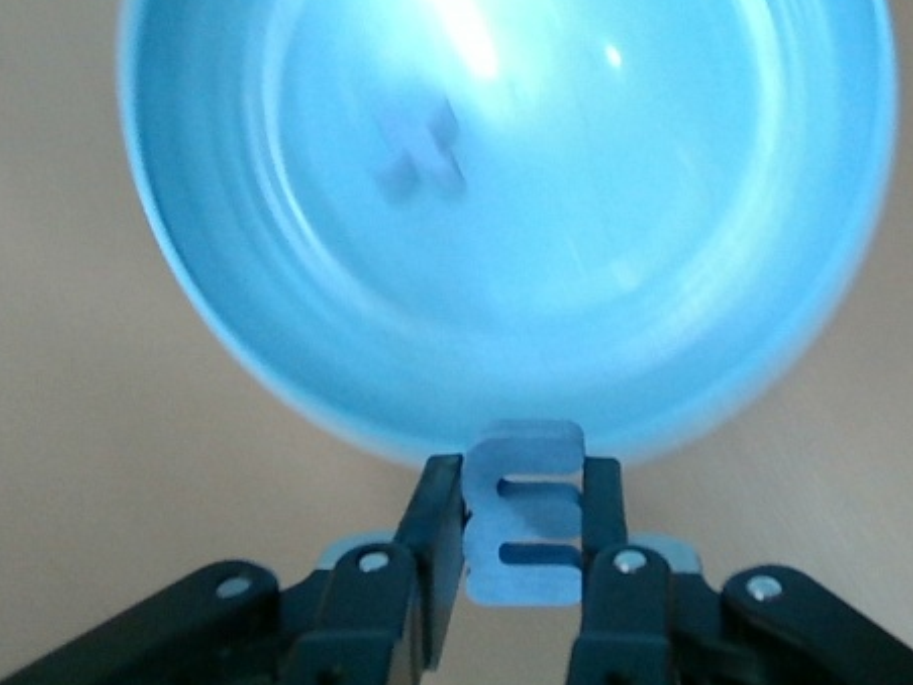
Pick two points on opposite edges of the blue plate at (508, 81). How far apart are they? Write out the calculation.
True span: about 19.9 cm
Edge pixels: (122, 101), (893, 101)
Span in the image = 893 - 122 = 771 px
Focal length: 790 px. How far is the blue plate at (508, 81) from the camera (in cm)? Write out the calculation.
Depth = focal length * true span / span in the image = 790 * 19.9 / 771 = 20.4 cm
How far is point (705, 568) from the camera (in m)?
0.24
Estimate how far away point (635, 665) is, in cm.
8.8
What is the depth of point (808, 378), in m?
0.24
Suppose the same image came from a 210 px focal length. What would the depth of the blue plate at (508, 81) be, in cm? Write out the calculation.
Depth = focal length * true span / span in the image = 210 * 19.9 / 771 = 5.4 cm
